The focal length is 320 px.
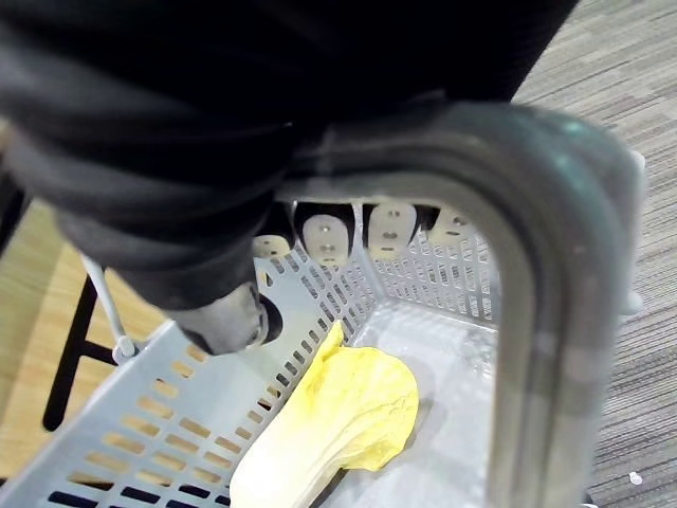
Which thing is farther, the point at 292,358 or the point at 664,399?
the point at 664,399

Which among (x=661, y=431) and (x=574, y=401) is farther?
(x=661, y=431)

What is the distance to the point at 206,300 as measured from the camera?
7.7cm

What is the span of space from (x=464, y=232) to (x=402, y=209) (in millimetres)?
19

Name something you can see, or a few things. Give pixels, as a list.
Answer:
- cabbage [340, 418]

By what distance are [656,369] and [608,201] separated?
1.817 feet

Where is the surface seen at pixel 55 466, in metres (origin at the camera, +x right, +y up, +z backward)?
(-0.140, -0.102, -0.158)

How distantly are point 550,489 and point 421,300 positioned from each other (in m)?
0.290

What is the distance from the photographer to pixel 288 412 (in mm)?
267

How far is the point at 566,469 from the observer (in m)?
0.070

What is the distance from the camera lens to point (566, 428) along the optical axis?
0.065 m

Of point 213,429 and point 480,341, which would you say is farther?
point 480,341

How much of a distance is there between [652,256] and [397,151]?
0.664 meters

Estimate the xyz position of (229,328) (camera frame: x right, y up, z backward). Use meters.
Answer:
(-0.029, -0.018, -0.092)

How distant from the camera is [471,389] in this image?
0.291 m

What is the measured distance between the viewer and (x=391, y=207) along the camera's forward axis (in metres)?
0.085

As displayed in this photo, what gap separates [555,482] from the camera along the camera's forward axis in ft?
0.238

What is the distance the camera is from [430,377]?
31.2 centimetres
